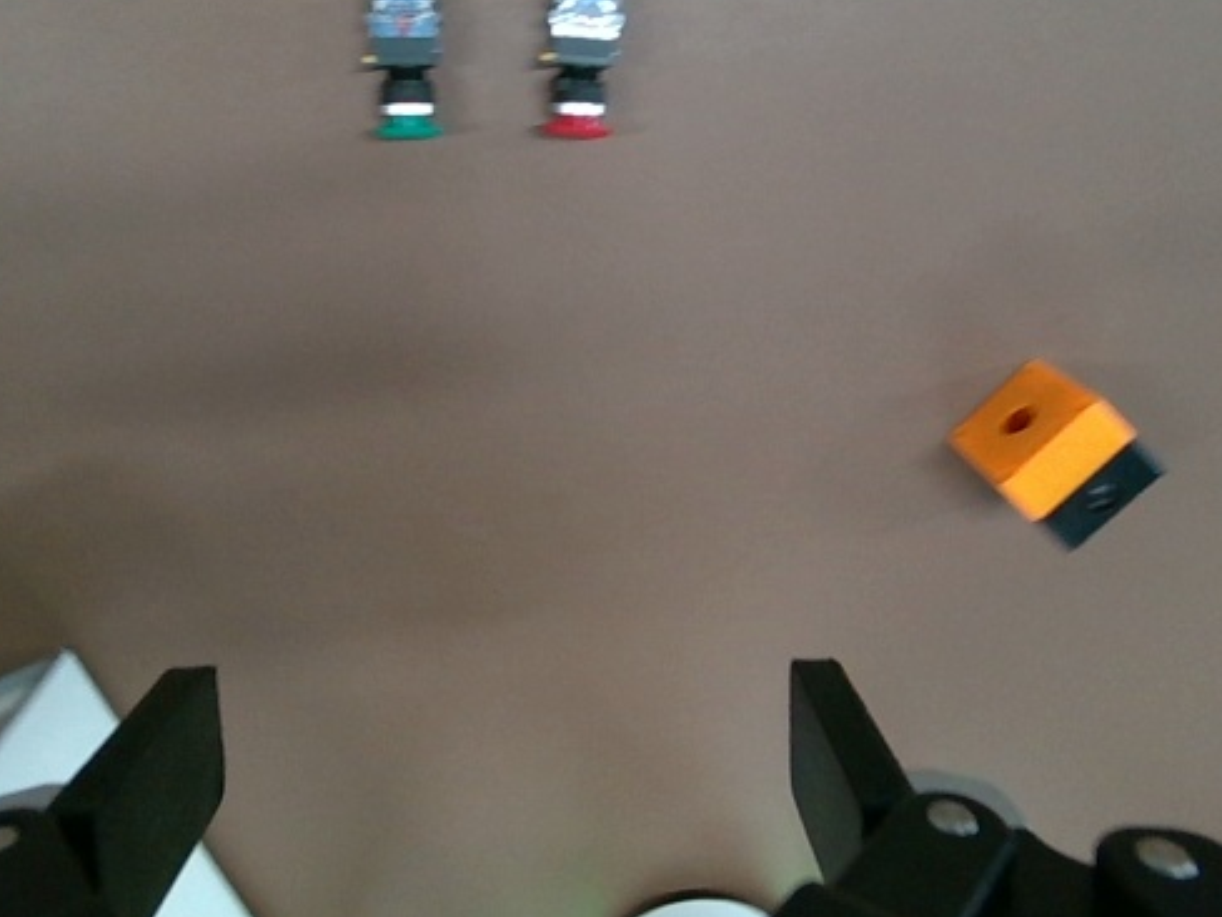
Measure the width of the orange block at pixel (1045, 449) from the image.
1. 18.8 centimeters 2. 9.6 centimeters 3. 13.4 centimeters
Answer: 2
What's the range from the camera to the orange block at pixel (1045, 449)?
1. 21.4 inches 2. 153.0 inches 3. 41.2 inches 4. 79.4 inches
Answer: 1
